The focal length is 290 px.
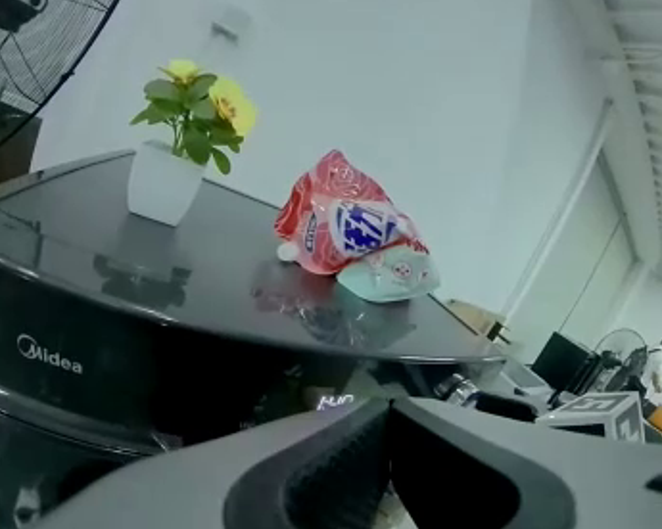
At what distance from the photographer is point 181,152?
252 millimetres

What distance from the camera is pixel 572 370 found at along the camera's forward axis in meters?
1.721

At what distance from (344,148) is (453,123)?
1.567 ft

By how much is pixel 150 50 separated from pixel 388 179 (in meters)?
0.853

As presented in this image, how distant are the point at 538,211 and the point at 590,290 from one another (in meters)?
2.333

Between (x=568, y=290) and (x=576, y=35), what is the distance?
239.7 centimetres

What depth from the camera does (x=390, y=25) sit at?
30.76 inches

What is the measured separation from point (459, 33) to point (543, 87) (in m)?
0.628

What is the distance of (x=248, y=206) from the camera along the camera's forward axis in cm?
53.0

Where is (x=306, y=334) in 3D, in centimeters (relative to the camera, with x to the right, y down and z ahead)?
(-1.9, 5.2, 21.6)

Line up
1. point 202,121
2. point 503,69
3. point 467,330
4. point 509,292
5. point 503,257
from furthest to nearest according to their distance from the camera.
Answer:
point 509,292, point 503,257, point 503,69, point 467,330, point 202,121

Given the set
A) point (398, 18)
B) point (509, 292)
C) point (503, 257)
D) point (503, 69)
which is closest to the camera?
point (398, 18)

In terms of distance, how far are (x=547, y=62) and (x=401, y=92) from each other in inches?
36.39

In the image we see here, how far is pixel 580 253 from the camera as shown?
2.171 metres

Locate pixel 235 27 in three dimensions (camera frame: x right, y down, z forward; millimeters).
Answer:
(-291, -653, 673)

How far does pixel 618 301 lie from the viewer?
3.437 meters

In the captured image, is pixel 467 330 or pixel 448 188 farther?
pixel 448 188

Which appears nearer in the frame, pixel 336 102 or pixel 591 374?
pixel 336 102

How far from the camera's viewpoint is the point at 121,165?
1.257 ft

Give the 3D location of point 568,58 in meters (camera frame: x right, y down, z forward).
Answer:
(1.246, -1.151, 1.040)

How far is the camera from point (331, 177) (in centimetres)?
41.2

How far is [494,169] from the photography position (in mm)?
1181

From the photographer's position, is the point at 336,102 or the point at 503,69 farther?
the point at 503,69
